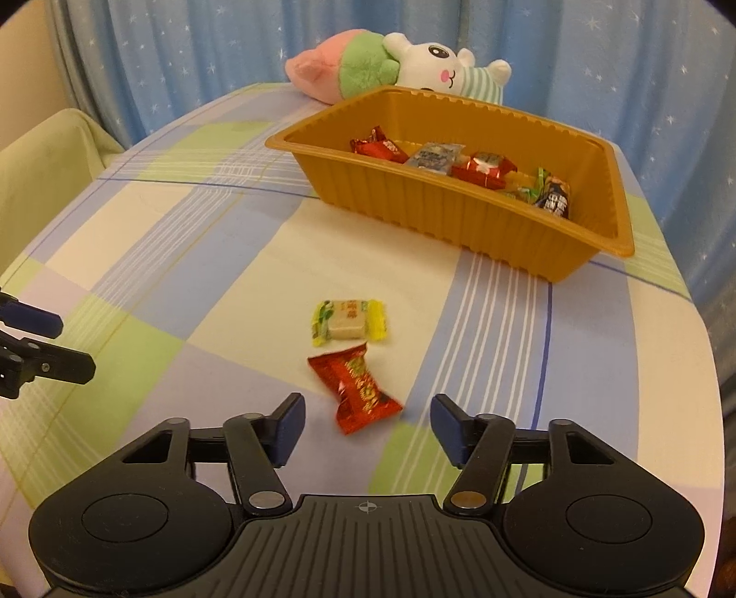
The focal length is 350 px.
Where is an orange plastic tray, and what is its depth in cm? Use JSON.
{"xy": [461, 212], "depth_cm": 21.6}
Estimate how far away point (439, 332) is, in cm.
21.0
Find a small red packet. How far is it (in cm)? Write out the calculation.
Location: (343, 372)
Endpoints: (339, 351), (373, 422)
Span in the image = sqrt((373 - 339)^2 + (422 - 351)^2) = 79 px
Physical span: about 4.1 cm
Depth = focal length * physical span / span in the image = 350 * 4.1 / 79 = 18.2 cm
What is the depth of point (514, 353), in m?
0.199
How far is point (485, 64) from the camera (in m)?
0.498
